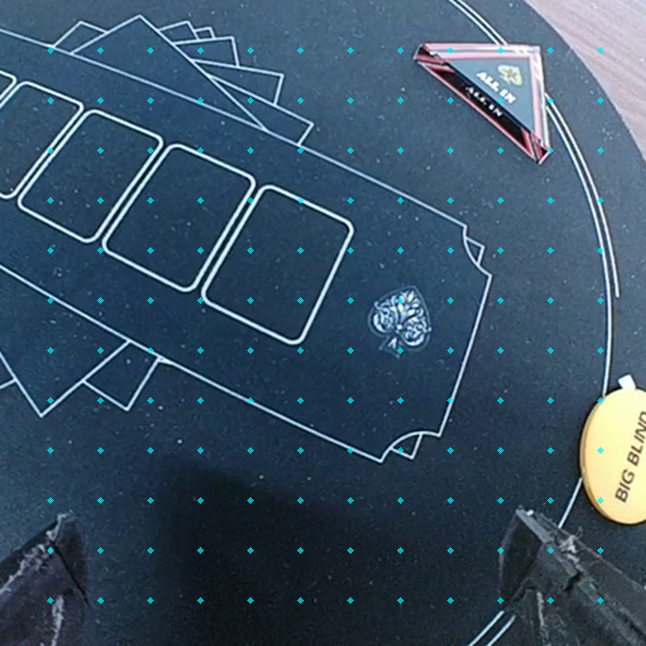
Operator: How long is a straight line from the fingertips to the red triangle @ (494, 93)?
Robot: 0.186 m
